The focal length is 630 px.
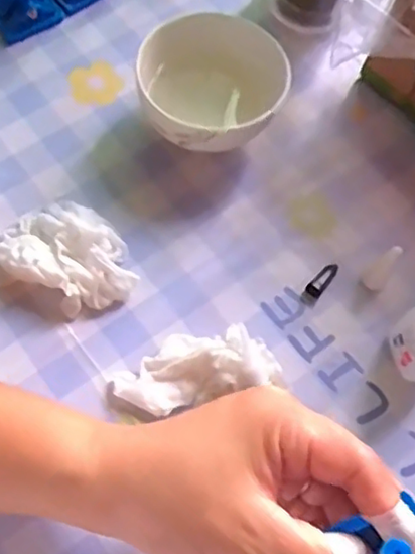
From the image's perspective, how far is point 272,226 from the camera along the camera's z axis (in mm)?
394

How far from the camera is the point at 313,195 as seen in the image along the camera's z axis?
40.7 centimetres

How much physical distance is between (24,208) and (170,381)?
0.141 meters

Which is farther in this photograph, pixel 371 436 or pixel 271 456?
pixel 371 436

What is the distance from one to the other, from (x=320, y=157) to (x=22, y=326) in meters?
0.219

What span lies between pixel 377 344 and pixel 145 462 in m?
0.182

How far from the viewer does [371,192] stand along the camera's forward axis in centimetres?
41.7

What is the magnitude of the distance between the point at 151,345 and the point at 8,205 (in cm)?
12.5

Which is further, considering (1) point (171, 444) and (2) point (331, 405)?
(2) point (331, 405)

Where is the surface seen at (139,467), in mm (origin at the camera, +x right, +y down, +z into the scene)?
(-26, 73, 235)

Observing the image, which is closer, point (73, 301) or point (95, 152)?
point (73, 301)

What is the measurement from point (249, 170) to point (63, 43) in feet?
0.525

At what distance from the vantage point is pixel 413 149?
44.3cm

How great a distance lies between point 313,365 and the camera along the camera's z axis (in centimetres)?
35.7

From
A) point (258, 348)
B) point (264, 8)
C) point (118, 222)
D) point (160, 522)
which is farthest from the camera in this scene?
point (264, 8)

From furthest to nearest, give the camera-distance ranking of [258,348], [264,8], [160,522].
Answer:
[264,8], [258,348], [160,522]

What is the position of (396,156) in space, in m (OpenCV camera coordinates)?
(0.121, -0.077, 0.438)

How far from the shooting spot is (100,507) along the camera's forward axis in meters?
0.236

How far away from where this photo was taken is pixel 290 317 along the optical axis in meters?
0.369

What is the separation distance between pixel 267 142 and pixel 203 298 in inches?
4.77

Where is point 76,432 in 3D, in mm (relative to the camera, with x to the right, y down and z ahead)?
(-54, 64, 251)

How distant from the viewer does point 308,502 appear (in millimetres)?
276

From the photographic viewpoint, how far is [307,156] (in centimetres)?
42.3
